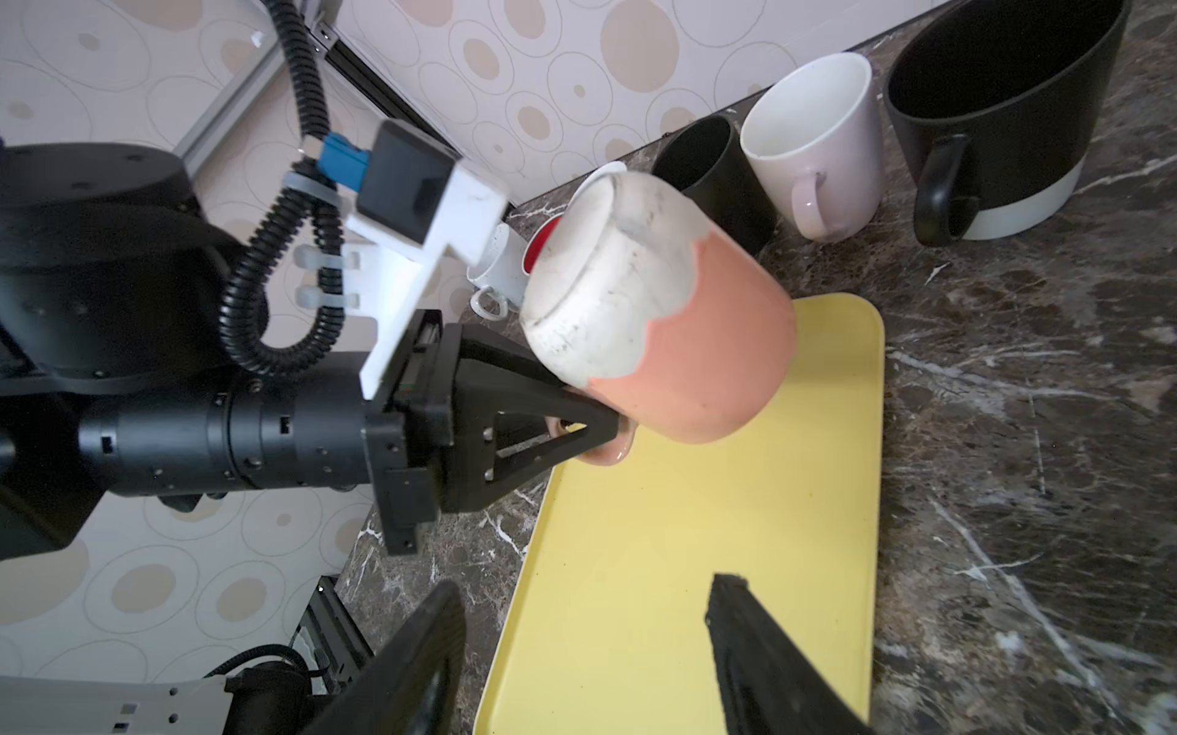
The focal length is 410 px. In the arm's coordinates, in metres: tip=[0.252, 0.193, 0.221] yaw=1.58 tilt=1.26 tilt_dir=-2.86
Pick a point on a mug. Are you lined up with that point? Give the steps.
Mug: pixel (662, 319)
Where the gripper would land if it went straight down: (839, 667)
Offset right in the picture ≈ 0.026 m, after correcting for the viewing angle (in raw pixels, the point is left of the landing spot)
Offset up in the picture ≈ 0.079 m
Picture right, in the arm's axes = (cos(yaw), sin(yaw)) = (cos(1.58), sin(1.58)) = (-0.009, 1.000)
Picture up, in the arm's axes = (-sin(yaw), cos(yaw)) = (-1.000, -0.009)
Move = offset right * picture right + offset up * picture up = 0.026 * (-0.009, 1.000) + 0.079 * (-1.000, -0.009) = (-0.079, 0.025) m
Target = tip + move = (0.252, 0.193) + (-0.079, 0.025) = (0.173, 0.218) m
Distance to move = sqrt((-0.079)^2 + 0.025^2) = 0.083 m
Lined up (within 0.02 m)? 0.083 >= 0.02, so no
